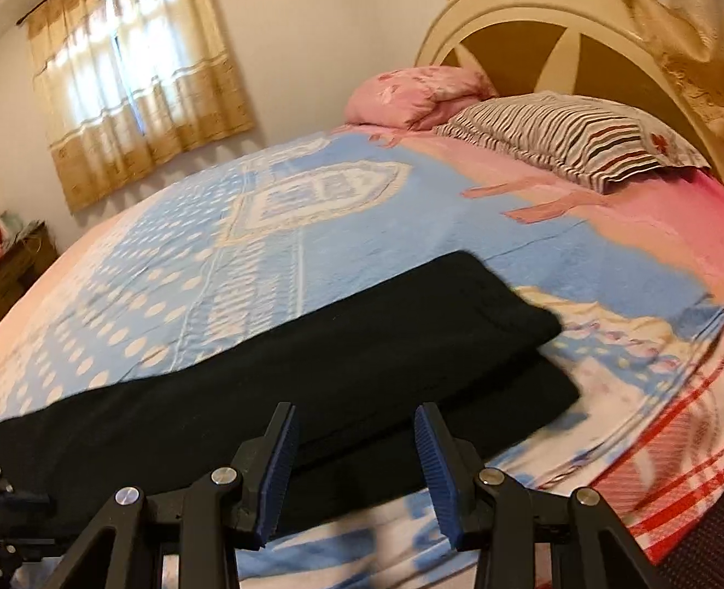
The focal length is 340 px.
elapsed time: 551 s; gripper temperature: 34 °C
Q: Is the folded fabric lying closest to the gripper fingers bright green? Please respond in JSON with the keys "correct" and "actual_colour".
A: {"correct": false, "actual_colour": "black"}
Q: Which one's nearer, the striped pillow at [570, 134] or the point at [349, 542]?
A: the point at [349, 542]
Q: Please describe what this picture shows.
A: The picture shows a bed with a colourful patterned sheet, pillows and a piece of folded black fabric, with robotic gripper fingers in the foreground and a curtained window in the background.
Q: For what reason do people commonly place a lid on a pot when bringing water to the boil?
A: A lid traps heat, so the water boils sooner and less energy is used.
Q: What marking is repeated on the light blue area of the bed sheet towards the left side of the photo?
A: Pale polka dots
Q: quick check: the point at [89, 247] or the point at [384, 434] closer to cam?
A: the point at [384, 434]
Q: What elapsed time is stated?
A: 551 s
